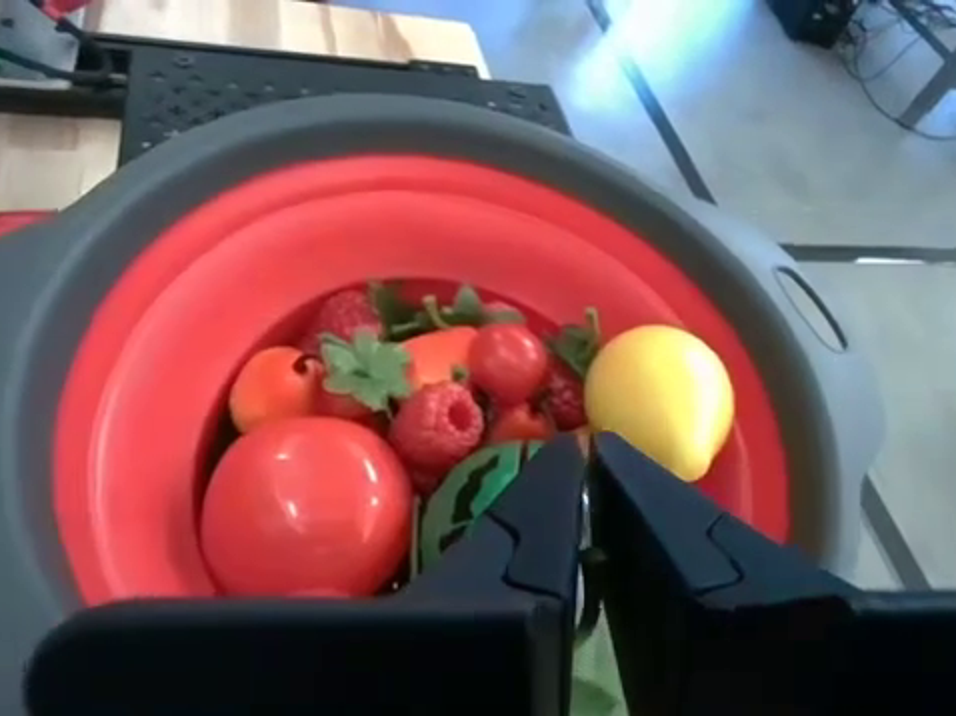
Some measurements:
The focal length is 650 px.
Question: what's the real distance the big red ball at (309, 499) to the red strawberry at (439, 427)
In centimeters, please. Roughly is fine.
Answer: 4 cm

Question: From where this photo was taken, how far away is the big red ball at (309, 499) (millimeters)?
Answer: About 158 mm from the camera.

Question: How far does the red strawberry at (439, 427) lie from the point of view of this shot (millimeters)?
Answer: 173 mm or so.

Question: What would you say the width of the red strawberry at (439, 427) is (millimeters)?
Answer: 25 mm, roughly.

